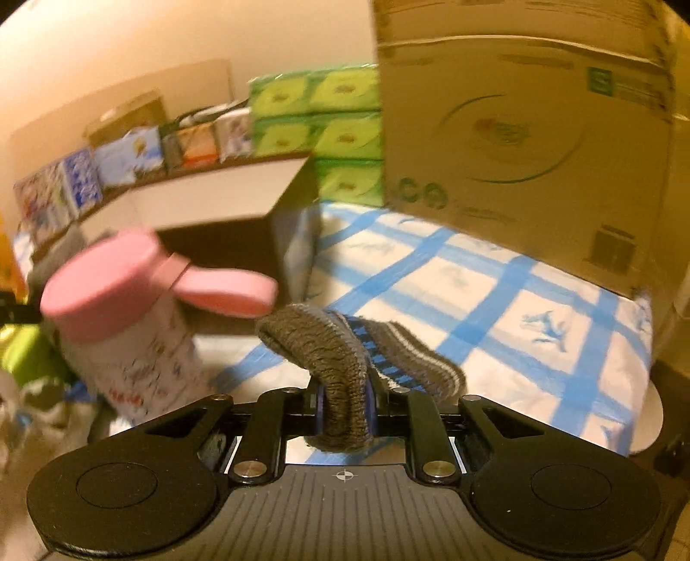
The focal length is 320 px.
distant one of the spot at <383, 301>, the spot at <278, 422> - The spot at <383, 301>
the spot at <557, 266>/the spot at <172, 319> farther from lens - The spot at <557, 266>
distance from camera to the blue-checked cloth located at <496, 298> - 30.7 cm
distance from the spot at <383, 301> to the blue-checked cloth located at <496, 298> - 11.9 cm
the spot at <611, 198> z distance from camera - 24.6 cm
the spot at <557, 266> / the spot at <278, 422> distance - 39.3 cm
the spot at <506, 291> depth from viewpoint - 31.3 cm
